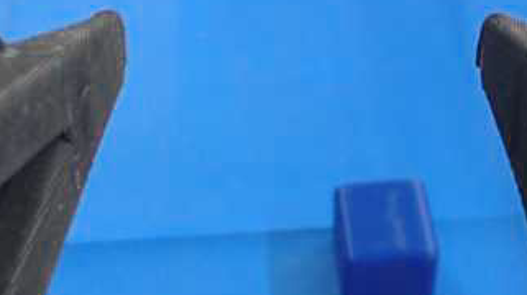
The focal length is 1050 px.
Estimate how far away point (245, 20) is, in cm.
57.6
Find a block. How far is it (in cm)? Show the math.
Pixel: (386, 243)
Endpoints: (337, 251), (435, 242)
Size in the image = sqrt((435 - 337)^2 + (251 - 242)^2) = 98 px
True size ≈ 3.9 cm
Distance from the camera = focal length * true size / size in the image = 1050 * 3.9 / 98 = 41.8 cm
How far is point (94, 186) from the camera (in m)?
0.499
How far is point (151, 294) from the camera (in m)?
0.457
